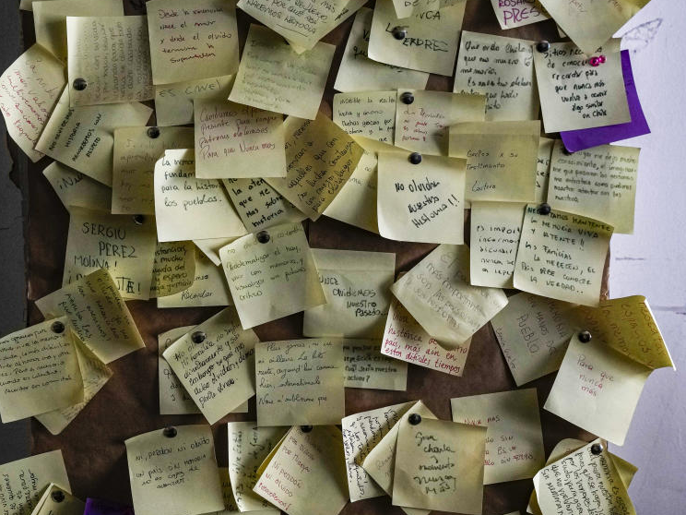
Question: How far is the purple sticky note located at column 616, row 128 from where the picture was taken?
Answer: 103.0 cm

Question: distance camera the pale yellow paper located at column 29, row 96
Answer: 103.0 cm

Question: please estimate depth for the handwritten note located at column 281, row 75
Answer: 102.1 cm

Question: Is pixel column 236, row 21 more distant from the camera than 230 cm? Yes or no?
Answer: No

Question: Say the depth of pixel column 287, row 149.
Answer: 103.9 cm

Question: Please report the distance between the lens and pixel column 261, row 254.
Answer: 105.1 cm

